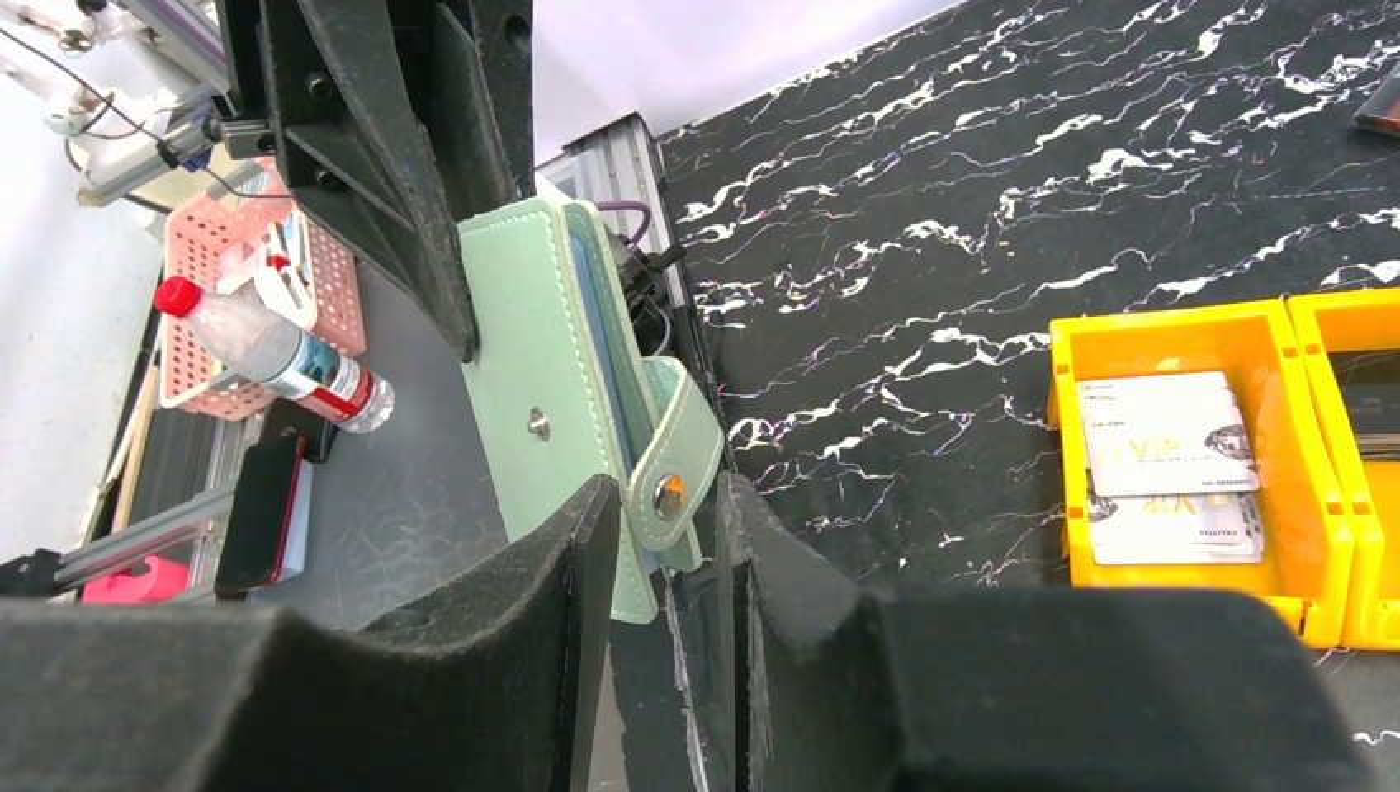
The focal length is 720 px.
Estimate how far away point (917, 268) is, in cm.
58.3
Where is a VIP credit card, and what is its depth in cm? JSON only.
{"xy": [1174, 452], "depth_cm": 43.4}
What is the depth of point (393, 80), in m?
0.171
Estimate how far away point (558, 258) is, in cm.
15.4
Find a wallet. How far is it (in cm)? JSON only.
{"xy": [585, 408], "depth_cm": 16.4}
